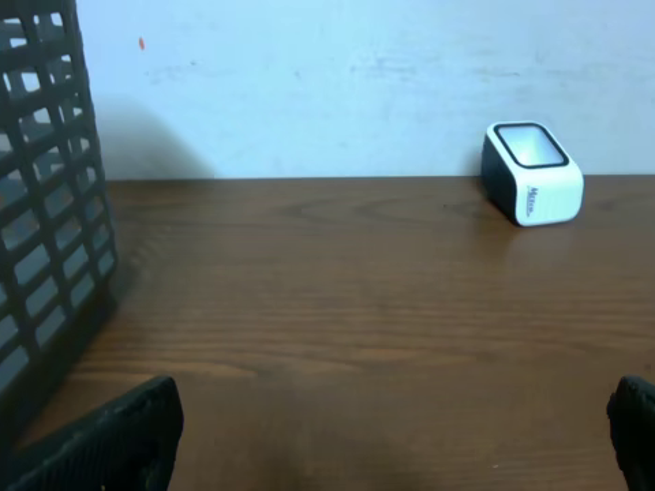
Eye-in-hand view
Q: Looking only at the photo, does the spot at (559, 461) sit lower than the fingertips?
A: Yes.
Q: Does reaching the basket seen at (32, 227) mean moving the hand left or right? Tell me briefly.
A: Going by the photo, left.
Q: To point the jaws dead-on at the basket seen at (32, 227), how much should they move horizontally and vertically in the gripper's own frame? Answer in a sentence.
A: Go 0.202 m to the left and 0.026 m down.
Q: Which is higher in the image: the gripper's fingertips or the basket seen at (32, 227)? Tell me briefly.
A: The basket seen at (32, 227) is higher in the image.
